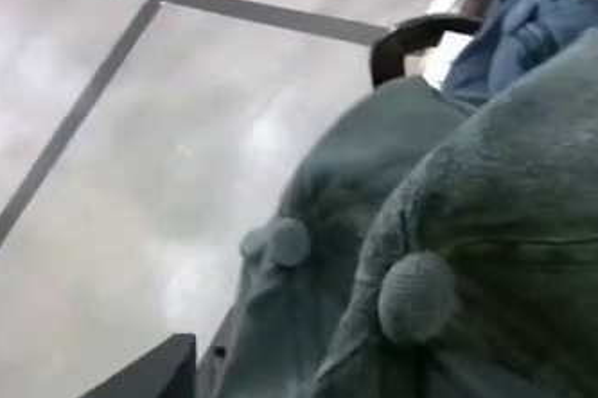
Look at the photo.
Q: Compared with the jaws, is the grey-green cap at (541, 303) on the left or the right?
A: Pretty sure it's right.
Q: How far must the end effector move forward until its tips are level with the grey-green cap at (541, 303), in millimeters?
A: Something like 5 mm.
